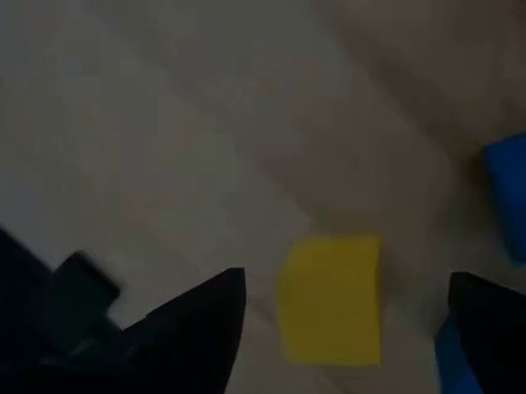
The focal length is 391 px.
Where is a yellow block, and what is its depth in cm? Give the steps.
Pixel: (331, 298)
Endpoints: (275, 300), (378, 300)
Apparent size = 378 − 275 = 103 px
True size ≈ 3.2 cm
Distance from the camera = focal length × true size / apparent size = 391 × 3.2 / 103 = 12.1 cm
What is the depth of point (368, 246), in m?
0.13
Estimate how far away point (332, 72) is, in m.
0.12
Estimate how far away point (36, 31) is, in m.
0.14
